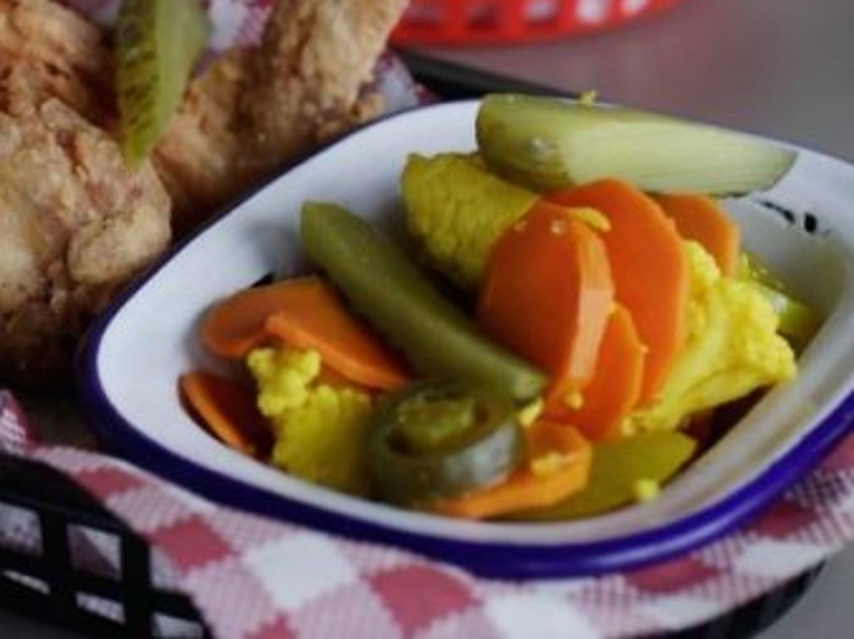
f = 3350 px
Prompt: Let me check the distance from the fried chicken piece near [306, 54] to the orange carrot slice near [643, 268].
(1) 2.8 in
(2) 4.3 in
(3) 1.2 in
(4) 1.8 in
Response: 2

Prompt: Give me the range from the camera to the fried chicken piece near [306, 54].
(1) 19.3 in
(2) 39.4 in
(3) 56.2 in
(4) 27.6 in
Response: 4

